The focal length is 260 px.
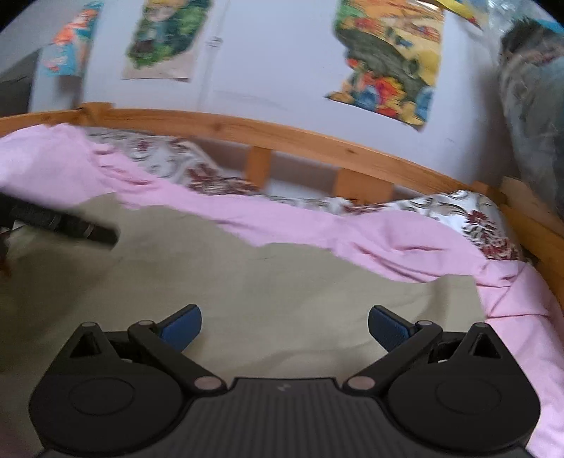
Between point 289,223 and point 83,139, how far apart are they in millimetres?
445

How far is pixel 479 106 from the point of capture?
0.445m

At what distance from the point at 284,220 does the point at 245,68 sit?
1.359ft

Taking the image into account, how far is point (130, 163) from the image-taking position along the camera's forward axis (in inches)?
17.57

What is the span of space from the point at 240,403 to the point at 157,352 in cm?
3.4

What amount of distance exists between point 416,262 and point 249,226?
239 millimetres

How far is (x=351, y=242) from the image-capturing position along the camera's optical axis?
1.184 ft

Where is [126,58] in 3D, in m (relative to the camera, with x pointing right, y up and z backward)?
(-0.487, 0.570, -0.550)

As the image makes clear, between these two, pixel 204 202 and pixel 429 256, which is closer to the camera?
pixel 429 256

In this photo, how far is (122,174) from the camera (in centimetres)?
42.4

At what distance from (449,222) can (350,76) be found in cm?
39.1

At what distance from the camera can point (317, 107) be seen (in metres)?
0.541

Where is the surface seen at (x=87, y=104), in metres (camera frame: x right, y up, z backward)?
(-0.580, 0.408, -0.532)

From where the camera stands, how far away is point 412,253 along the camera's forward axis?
32.5 centimetres

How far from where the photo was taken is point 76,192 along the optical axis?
332 millimetres

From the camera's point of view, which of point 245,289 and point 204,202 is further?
point 204,202

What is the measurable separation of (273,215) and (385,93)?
0.393 meters

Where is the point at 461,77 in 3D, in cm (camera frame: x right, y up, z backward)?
(43.1, 40.1, -43.1)

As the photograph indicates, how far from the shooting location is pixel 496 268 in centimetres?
26.5

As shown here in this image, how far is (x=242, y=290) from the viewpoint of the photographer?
221 millimetres

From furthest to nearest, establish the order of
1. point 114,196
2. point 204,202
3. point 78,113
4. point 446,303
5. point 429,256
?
point 78,113 > point 204,202 > point 114,196 > point 429,256 > point 446,303

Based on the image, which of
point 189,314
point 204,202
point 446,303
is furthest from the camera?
point 204,202
